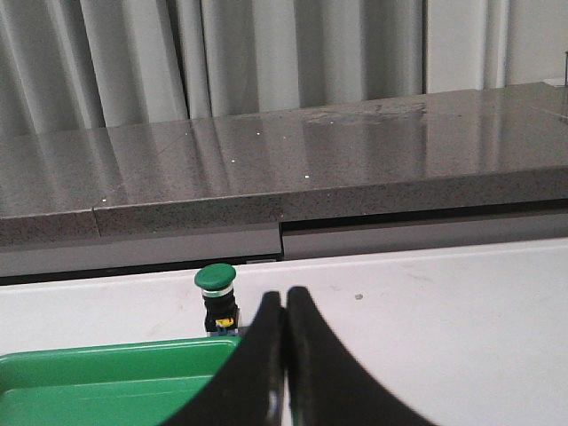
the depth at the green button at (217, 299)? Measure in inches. 15.6 inches
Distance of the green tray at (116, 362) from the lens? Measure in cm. 39.3 centimeters
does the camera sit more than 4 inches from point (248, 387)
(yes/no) no
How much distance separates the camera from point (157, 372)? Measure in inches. 15.4 inches
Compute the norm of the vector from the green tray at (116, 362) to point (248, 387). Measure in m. 0.370 meters
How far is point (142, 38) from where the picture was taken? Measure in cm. 107.6 centimeters
